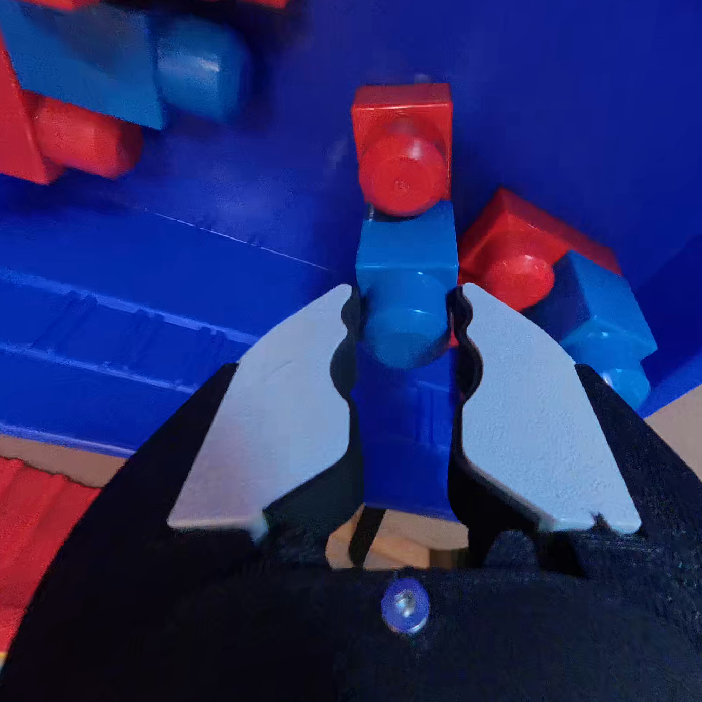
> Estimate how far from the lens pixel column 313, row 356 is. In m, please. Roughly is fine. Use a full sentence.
The depth of pixel column 313, row 356 is 0.10 m.
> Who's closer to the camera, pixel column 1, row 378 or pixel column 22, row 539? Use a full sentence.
Between pixel column 1, row 378 and pixel column 22, row 539, the one closer to the camera is pixel column 1, row 378.
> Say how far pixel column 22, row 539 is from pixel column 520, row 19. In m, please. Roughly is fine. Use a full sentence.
The distance separating pixel column 22, row 539 and pixel column 520, row 19 is roughly 0.45 m.
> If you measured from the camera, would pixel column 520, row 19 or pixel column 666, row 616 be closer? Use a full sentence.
Of pixel column 520, row 19 and pixel column 666, row 616, the one in front from the camera's view is pixel column 666, row 616.
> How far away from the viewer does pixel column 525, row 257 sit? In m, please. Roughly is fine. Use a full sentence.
Pixel column 525, row 257 is at a depth of 0.14 m.
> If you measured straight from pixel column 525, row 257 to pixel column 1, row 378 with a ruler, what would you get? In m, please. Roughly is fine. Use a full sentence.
The distance from pixel column 525, row 257 to pixel column 1, row 378 is 0.17 m.
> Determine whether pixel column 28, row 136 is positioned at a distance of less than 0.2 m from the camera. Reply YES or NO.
YES
